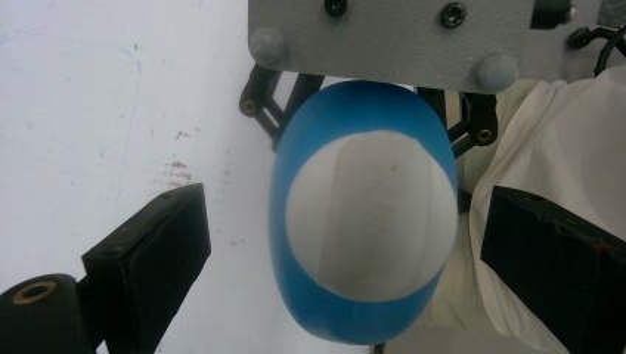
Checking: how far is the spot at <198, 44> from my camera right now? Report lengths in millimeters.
350
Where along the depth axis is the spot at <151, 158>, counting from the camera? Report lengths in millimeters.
349
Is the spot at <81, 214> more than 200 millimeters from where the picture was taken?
Yep
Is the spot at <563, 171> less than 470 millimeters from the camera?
Yep
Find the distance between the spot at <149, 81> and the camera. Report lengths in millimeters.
351
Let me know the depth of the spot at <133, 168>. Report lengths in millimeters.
350
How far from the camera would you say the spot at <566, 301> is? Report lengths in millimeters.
81
